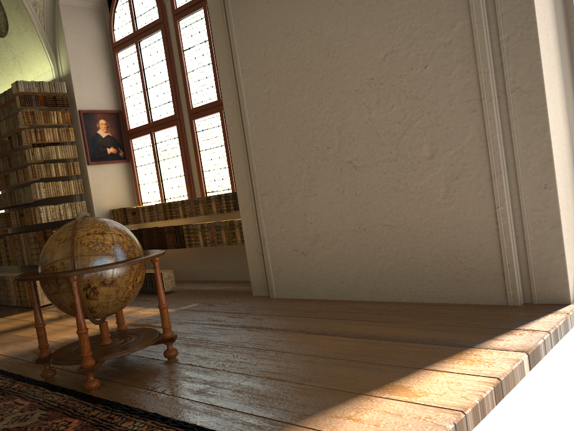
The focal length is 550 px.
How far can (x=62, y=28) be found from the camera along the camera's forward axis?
32.5 ft

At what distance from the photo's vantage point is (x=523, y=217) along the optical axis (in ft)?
16.4

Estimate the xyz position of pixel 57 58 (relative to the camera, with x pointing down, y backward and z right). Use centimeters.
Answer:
(-288, -1020, -423)

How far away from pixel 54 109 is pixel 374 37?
7.02 m

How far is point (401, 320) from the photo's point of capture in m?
5.14

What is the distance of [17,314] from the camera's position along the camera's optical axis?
8995 mm

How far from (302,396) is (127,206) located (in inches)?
304

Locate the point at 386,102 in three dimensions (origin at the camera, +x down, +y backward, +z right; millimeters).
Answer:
(-1158, -5680, 1024)

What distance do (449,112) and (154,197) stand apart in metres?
6.48

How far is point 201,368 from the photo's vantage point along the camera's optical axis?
4589 mm

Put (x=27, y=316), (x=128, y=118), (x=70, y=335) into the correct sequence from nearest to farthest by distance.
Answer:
(x=70, y=335) < (x=27, y=316) < (x=128, y=118)

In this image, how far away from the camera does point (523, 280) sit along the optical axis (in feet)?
16.7

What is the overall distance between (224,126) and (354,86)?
10.7 feet

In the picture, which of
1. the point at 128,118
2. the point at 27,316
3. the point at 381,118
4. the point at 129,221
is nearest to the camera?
the point at 381,118

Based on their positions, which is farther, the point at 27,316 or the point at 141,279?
the point at 27,316

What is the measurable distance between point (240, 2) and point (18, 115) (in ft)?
16.2

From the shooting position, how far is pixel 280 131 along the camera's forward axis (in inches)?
264

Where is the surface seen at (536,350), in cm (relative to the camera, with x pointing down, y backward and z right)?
(97, -395, 179)

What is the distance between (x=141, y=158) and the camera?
10391 millimetres

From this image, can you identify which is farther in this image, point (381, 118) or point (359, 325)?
point (381, 118)

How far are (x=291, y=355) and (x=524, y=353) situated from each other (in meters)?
1.79

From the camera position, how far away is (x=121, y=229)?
4.86m

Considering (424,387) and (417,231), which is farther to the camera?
(417,231)
